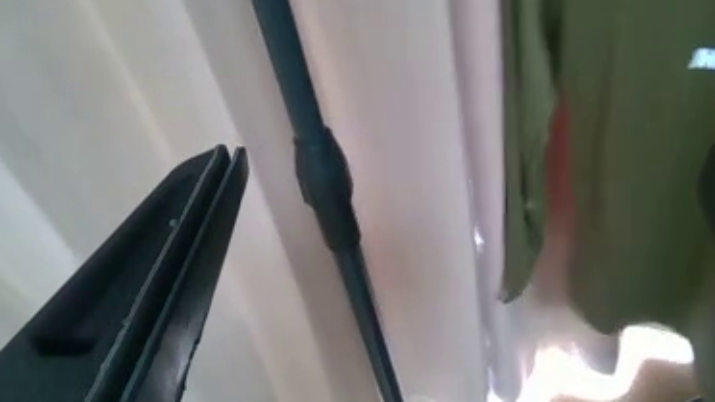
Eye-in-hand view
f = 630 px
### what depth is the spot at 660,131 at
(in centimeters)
50.7 cm.

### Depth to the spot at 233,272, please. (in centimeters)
71.0 cm.

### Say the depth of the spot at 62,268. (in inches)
23.7 in.

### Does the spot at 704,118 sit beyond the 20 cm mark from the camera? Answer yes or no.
Yes.

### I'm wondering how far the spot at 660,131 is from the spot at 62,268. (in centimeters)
54.7 cm.

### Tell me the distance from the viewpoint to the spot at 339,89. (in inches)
23.9 in.

